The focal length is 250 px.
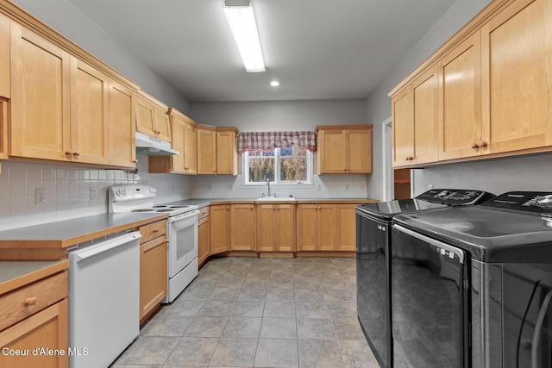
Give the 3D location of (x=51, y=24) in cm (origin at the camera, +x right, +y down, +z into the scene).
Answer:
(-172, -122, 193)

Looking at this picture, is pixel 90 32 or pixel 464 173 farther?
pixel 90 32

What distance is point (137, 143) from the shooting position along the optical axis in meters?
2.49

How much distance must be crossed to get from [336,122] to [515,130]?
3.57 meters

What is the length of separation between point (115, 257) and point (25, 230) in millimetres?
545

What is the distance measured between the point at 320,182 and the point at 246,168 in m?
1.40

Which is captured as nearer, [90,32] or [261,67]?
[90,32]

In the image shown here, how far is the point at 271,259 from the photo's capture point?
156 inches

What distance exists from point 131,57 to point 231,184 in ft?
8.09

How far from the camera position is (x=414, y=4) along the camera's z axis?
6.96 feet

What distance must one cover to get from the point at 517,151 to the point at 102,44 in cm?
333

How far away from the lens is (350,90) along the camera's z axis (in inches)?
164

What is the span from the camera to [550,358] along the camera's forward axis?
0.78 metres

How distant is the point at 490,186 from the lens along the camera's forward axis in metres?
1.66

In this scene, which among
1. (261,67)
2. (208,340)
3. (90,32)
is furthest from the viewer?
(261,67)

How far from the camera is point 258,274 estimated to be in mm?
3350

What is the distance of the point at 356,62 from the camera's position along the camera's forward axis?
316cm

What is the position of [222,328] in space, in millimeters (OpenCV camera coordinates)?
(-443, 1211, 2111)

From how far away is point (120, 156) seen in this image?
7.31 ft

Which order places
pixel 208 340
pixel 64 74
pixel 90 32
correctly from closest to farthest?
pixel 64 74 < pixel 208 340 < pixel 90 32

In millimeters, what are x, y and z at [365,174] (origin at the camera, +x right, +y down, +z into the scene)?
(1604, -171, 4539)

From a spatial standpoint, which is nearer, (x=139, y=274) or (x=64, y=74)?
(x=64, y=74)

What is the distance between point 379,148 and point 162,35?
3.20 meters
